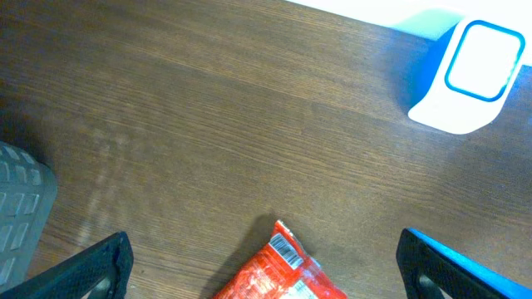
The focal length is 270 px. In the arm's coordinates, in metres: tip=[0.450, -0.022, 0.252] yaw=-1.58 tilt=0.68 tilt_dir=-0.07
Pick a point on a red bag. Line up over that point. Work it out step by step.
Red bag: at (281, 274)
Where the gripper would land: (255, 220)
Offset right in the image ≈ 0.029 m
Offset up in the image ≈ -0.056 m
Image right, in the arm's axes = (cos(yaw), sin(yaw)) = (cos(-1.58), sin(-1.58)) = (-0.009, -1.000)
Image up, in the arm's axes = (-sin(yaw), cos(yaw)) = (1.000, -0.009)
Move = offset right * image right + offset up * image up = 0.029 * (-0.009, -1.000) + (-0.056) * (1.000, -0.009) = (-0.056, -0.028) m
New position = tip + move = (0.450, -0.022) + (-0.056, -0.028) = (0.394, -0.050) m
Length of the move = sqrt((-0.056)^2 + (-0.028)^2) = 0.063 m
Lined up to begin with (within 0.02 m)? 0.063 >= 0.02, so no
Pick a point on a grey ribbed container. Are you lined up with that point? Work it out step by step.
Grey ribbed container: at (28, 183)
Where the gripper would land: (255, 220)
Offset right in the image ≈ -0.244 m
Offset up in the image ≈ 0.039 m
Image right, in the arm's axes = (cos(yaw), sin(yaw)) = (cos(-1.58), sin(-1.58)) = (-0.009, -1.000)
Image up, in the arm's axes = (-sin(yaw), cos(yaw)) = (1.000, -0.009)
Move = offset right * image right + offset up * image up = -0.244 * (-0.009, -1.000) + 0.039 * (1.000, -0.009) = (0.041, 0.244) m
New position = tip + move = (0.450, -0.022) + (0.041, 0.244) = (0.491, 0.222) m
Length of the move = sqrt(0.041^2 + 0.244^2) = 0.247 m
Lined up (within 0.02 m)? 0.247 >= 0.02, so no
